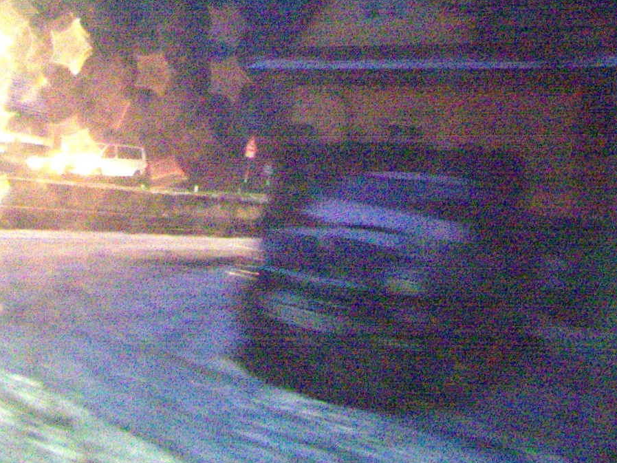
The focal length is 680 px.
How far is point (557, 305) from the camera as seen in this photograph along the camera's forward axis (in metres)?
9.31

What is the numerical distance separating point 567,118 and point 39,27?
59.2 m

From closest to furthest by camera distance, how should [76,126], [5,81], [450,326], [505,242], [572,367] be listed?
[450,326]
[505,242]
[572,367]
[5,81]
[76,126]

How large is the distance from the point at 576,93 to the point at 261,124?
24.3 metres

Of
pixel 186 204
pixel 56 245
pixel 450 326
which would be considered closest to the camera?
pixel 450 326

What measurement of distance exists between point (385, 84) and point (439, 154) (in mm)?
2855

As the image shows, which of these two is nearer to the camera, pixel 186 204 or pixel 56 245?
pixel 56 245

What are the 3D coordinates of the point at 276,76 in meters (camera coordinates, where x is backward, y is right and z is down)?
(-13.52, -0.63, -2.99)

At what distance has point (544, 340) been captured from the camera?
799cm

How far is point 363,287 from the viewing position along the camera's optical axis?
4.80 meters

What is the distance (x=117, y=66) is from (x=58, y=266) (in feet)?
151

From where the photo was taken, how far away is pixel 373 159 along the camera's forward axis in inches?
419

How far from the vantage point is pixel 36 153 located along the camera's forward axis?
4309 cm

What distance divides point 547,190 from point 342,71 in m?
4.02

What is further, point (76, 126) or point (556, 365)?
point (76, 126)

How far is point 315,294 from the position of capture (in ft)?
16.5

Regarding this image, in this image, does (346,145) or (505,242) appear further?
(346,145)

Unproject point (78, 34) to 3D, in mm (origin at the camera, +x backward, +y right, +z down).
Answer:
(-51963, -18529, -15345)

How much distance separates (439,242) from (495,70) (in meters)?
6.92

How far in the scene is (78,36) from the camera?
51.9m

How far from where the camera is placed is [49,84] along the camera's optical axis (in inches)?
2023

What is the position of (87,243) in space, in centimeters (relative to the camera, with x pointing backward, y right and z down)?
(-1340, -450, 27)

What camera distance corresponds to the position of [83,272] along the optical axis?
8905 millimetres
